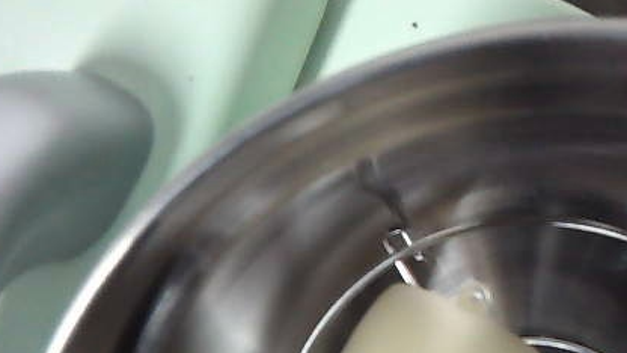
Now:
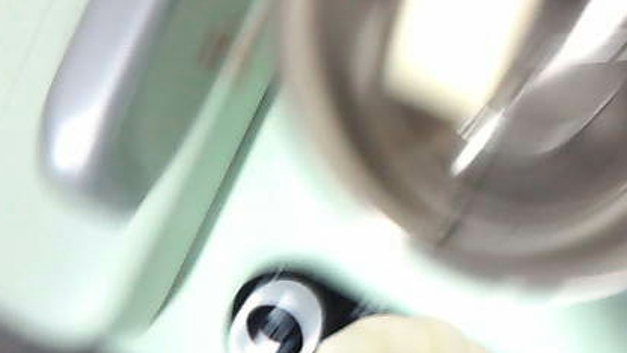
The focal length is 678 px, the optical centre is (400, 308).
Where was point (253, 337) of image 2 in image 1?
out of view
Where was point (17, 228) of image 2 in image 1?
out of view
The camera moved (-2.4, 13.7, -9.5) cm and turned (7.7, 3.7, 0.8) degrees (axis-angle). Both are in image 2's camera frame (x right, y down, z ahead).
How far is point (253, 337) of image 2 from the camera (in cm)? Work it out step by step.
Match in image 1: out of view, so can't triangulate
Estimated depth ~ 25.8 cm
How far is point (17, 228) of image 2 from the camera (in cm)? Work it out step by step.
Match in image 1: out of view, so can't triangulate
Estimated depth ~ 24.7 cm
